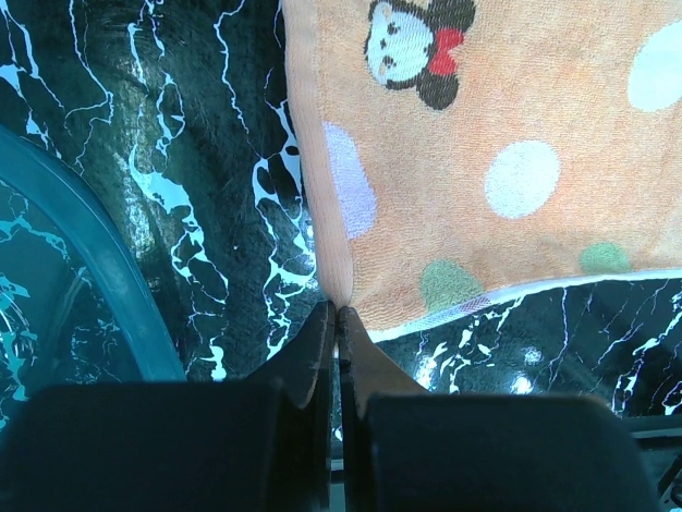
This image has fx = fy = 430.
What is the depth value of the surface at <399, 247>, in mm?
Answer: Approximately 219 mm
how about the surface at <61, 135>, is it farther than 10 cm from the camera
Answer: Yes
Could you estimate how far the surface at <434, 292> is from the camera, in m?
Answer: Approximately 0.228 m
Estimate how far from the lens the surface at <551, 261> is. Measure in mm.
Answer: Approximately 248 mm
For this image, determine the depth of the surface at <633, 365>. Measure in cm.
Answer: Approximately 32.8 cm
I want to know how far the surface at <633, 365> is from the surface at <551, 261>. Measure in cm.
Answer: Approximately 15.6 cm
